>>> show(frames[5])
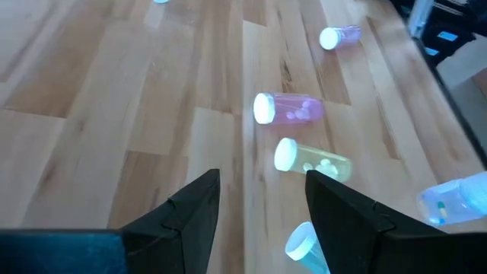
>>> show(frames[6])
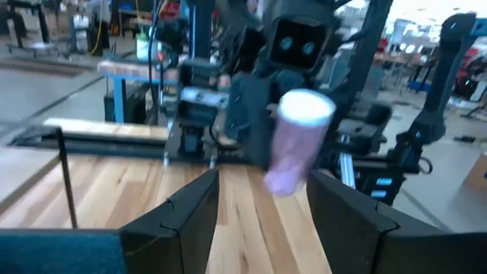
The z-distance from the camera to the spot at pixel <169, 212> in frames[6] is seven centimetres.
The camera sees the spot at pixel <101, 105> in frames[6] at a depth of two hundred ninety-nine centimetres.
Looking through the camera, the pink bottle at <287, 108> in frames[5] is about twenty-two centimetres away.
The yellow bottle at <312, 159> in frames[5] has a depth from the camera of twenty centimetres.
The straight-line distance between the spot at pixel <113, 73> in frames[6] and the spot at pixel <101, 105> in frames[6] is one hundred eighty-five centimetres.
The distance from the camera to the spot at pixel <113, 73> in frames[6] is one hundred forty-two centimetres.
